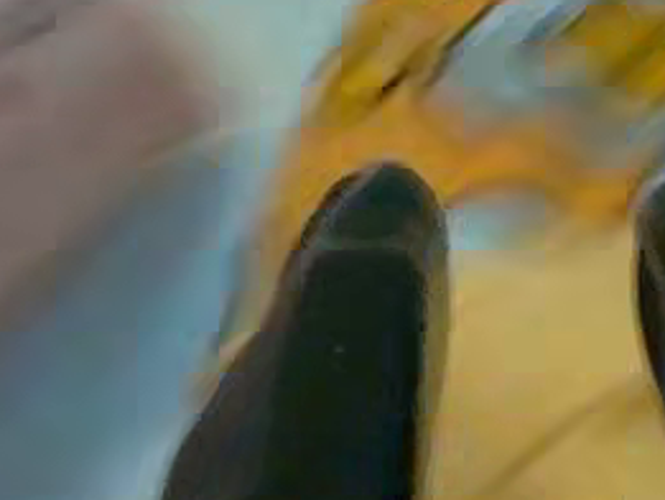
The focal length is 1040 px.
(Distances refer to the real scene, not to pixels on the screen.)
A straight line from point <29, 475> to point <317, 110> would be 206 mm long.
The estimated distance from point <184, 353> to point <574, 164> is 159 mm.
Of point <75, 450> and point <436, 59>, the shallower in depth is point <75, 450>.
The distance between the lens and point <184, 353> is 347 mm.
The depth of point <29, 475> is 311 mm.
